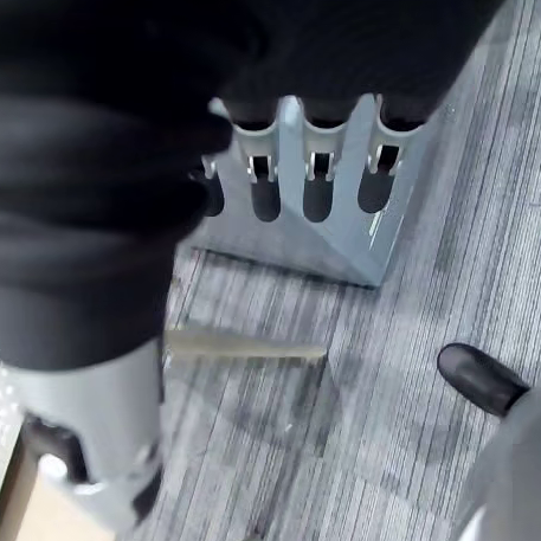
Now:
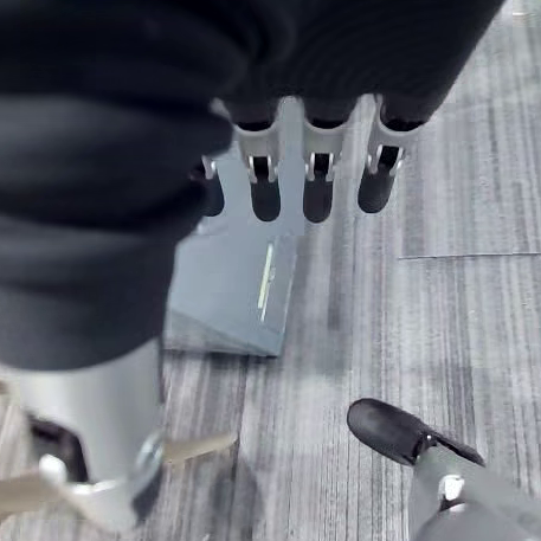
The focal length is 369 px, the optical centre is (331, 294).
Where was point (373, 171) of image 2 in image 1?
on the gripper
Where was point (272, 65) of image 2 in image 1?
on the gripper
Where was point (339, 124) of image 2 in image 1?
on the gripper
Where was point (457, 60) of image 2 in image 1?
on the gripper
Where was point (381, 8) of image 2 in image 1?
on the gripper
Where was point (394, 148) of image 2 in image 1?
on the gripper
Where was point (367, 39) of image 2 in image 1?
on the gripper
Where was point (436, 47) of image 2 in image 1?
on the gripper
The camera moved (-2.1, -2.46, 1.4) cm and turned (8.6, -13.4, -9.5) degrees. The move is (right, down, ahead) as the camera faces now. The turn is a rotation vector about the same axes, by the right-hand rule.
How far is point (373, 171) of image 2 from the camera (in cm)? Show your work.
Same point in image 1: it moves with the camera, so can't triangulate
Estimated depth ≈ 17.6 cm
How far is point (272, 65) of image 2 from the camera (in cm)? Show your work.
Same point in image 1: it moves with the camera, so can't triangulate
Estimated depth ≈ 7.3 cm
